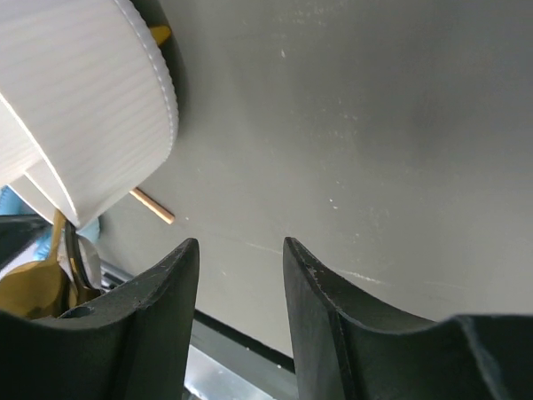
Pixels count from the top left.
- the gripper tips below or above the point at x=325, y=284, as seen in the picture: above
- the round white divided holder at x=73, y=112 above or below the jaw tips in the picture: above
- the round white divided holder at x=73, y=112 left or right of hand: left
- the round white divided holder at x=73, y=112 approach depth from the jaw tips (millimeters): 44
